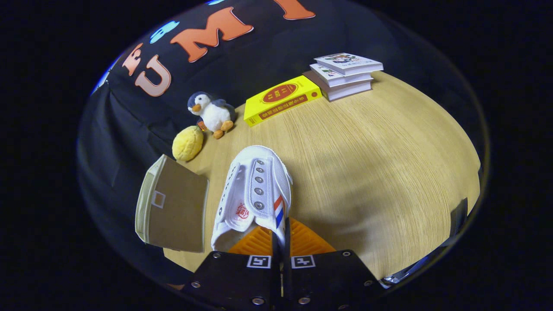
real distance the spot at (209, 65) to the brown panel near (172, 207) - 69.5 cm
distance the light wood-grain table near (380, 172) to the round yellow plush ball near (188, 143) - 61.7 cm
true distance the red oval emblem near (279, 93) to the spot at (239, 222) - 45.6 cm
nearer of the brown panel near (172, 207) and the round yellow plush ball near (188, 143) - The brown panel
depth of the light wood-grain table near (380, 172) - 20.4 cm
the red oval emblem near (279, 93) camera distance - 43.0 cm
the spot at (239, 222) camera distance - 11.9 cm
